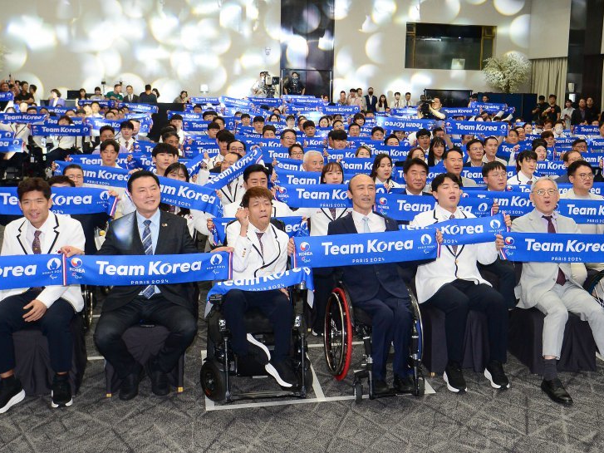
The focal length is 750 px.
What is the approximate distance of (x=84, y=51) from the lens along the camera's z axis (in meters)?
25.1

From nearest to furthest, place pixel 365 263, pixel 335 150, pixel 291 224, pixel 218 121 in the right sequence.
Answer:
pixel 365 263 < pixel 291 224 < pixel 335 150 < pixel 218 121

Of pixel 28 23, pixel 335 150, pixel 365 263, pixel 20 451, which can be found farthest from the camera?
pixel 28 23

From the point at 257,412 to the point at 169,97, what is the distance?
74.6 ft

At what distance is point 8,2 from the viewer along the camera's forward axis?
24.5 meters

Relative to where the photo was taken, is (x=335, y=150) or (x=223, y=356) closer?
(x=223, y=356)

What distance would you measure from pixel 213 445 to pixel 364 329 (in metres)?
1.10

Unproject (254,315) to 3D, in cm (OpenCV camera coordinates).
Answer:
(-27, 52, 443)

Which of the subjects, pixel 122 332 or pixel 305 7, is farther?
pixel 305 7

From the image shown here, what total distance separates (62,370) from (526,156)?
504cm

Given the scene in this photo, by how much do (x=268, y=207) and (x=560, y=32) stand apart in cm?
2175

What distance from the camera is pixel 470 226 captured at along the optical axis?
4724mm

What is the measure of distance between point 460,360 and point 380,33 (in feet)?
76.5

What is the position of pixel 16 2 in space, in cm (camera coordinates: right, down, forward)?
(-895, -706, 2454)

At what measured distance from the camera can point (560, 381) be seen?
4495mm

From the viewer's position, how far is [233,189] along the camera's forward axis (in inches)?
280

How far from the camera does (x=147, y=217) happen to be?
4659mm

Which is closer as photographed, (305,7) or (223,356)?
(223,356)

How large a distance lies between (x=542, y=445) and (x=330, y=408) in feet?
3.97

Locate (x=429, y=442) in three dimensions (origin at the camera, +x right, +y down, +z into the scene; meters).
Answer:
(0.67, 1.13, 3.87)

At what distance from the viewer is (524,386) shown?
181 inches

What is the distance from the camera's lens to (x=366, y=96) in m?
24.8

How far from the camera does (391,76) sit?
26830 millimetres
